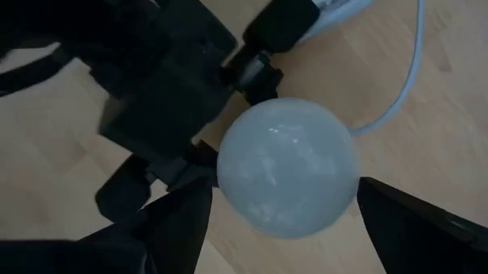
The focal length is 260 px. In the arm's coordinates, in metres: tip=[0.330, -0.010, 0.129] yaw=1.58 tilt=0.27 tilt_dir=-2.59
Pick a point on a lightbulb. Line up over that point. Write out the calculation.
Lightbulb: at (287, 166)
Spot straight below the gripper: (285, 186)
Error right in the picture ~ 0.001 m
Error up in the picture ~ 0.012 m
Picture right, in the arm's axes = (cos(yaw), sin(yaw)) = (cos(1.58), sin(1.58)) = (-0.009, 1.000)
Picture up, in the arm's axes = (-sin(yaw), cos(yaw)) = (-1.000, -0.009)
Move = error right * picture right + error up * picture up = 0.001 * (-0.009, 1.000) + 0.012 * (-1.000, -0.009) = (-0.012, 0.001) m
New position = tip + move = (0.330, -0.010) + (-0.012, 0.001) = (0.318, -0.009) m
Length of the move = sqrt((-0.012)**2 + 0.001**2) = 0.012 m
Lined up already (within 0.02 m)? 0.012 < 0.02, so yes
